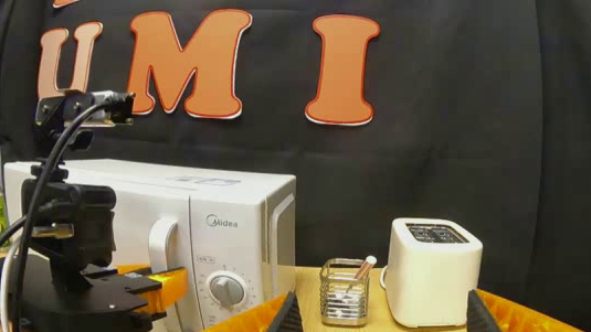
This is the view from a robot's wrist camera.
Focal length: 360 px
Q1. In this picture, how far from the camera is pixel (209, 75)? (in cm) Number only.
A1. 78.9

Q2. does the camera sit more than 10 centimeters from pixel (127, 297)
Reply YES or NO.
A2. YES

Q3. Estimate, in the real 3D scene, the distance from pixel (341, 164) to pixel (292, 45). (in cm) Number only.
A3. 32.9

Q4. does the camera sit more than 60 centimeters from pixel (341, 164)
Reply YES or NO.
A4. YES

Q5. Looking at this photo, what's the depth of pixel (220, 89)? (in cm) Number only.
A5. 78.8

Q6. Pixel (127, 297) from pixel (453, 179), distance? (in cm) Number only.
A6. 71.2

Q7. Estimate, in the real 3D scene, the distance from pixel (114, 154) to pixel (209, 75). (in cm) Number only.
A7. 34.6

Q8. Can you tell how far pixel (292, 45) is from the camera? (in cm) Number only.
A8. 76.8

